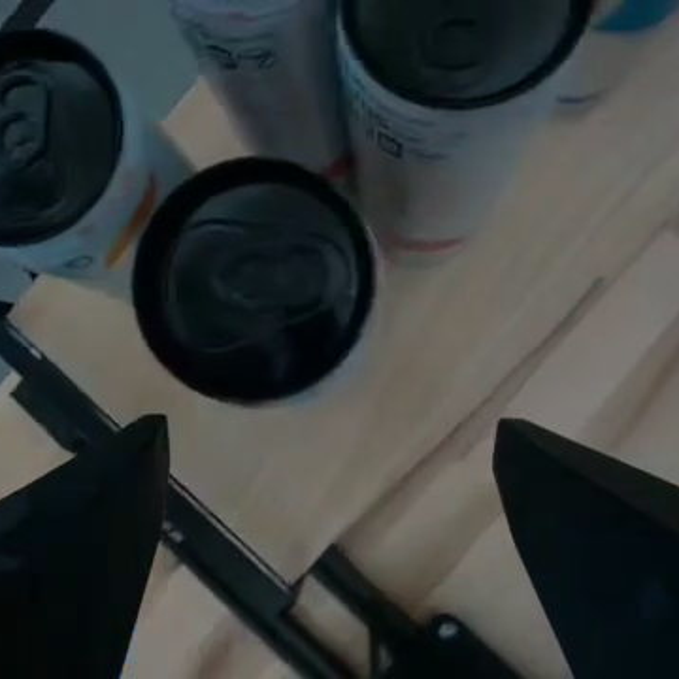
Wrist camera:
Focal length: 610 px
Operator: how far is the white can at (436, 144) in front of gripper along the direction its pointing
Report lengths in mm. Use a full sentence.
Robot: The approach depth from the fingertips to the white can at (436, 144) is about 55 mm.
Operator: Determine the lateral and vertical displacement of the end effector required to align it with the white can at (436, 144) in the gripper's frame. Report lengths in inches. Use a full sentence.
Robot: In the end effector's frame, pointing the fingers straight at the white can at (436, 144) calls for a shift of 0.9 in to the right and 2.0 in up.
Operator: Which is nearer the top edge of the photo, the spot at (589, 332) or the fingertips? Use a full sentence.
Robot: The spot at (589, 332) is nearer the top of the photo than the fingertips.
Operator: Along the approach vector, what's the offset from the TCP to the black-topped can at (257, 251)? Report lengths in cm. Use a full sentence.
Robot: Counting only the direction the gripper points, the black-topped can at (257, 251) is ahead of the jaw tips by 3.6 cm.
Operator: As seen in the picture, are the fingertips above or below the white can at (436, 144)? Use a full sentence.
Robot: The fingertips appear below the white can at (436, 144) in the picture.
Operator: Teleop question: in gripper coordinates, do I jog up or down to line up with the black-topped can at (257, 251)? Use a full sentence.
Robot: To aim directly at the black-topped can at (257, 251), the end effector must shift, in its own frame, up.
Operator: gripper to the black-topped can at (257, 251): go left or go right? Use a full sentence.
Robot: Relative to the end effector, the black-topped can at (257, 251) falls on the left.
